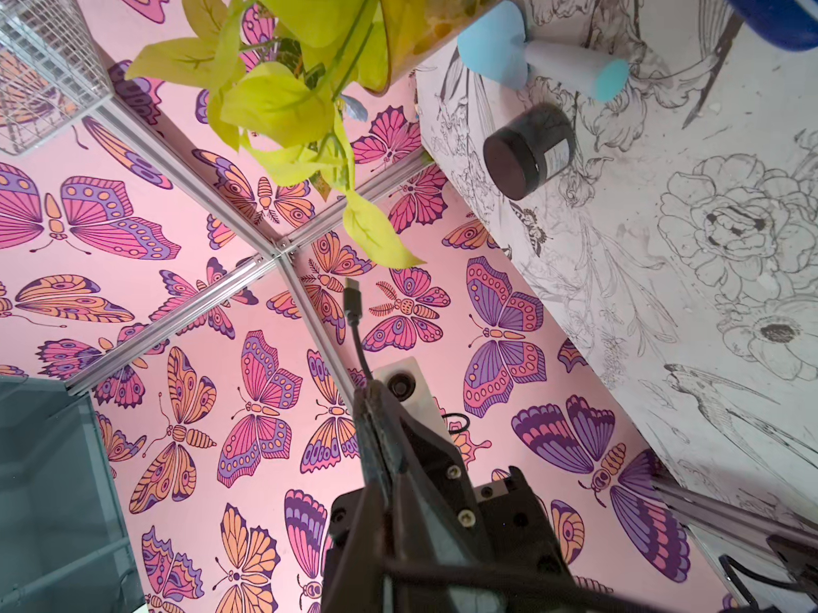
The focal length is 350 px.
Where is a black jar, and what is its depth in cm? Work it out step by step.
Pixel: (530, 149)
Opposite edges: (510, 122), (549, 178)
Size in pixels = sqrt((549 - 510)^2 + (178 - 122)^2) = 68 px
Actual size: about 6.3 cm
Depth = focal length * actual size / size in pixels = 350 * 6.3 / 68 = 32.4 cm
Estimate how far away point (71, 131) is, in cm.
42.2
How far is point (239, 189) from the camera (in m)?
0.623
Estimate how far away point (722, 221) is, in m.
0.247
